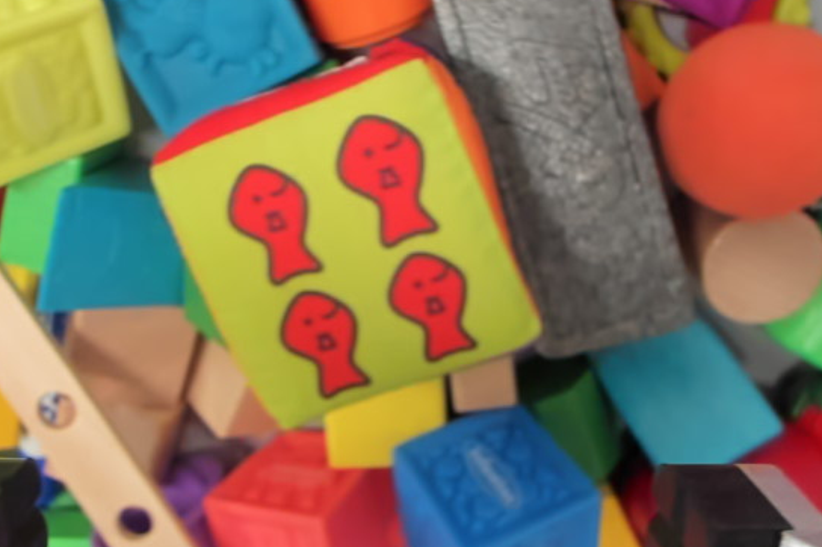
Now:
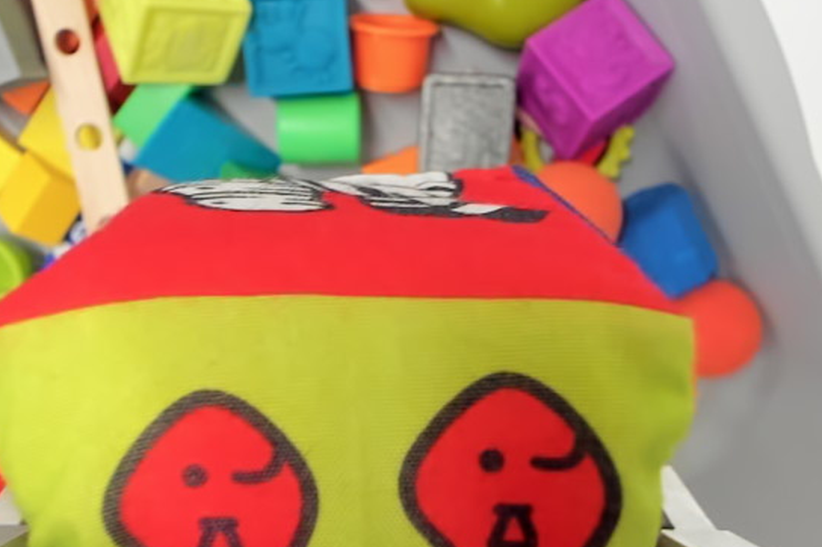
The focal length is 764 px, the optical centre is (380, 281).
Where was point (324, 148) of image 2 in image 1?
hidden
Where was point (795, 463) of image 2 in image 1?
out of view
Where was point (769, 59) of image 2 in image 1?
out of view
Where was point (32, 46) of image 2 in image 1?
out of view
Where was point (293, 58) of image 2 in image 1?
[208, 48]
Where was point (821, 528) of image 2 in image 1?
out of view
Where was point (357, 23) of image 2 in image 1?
out of view
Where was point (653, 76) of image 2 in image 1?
out of view
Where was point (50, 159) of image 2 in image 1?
out of view
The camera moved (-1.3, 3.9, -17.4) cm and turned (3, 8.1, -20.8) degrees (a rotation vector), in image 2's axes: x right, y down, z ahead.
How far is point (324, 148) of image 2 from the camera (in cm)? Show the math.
Same point in image 1: hidden, so can't triangulate
Depth ≈ 43.1 cm
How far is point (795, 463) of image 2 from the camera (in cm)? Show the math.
Same point in image 1: out of view, so can't triangulate
Depth ≈ 46.8 cm
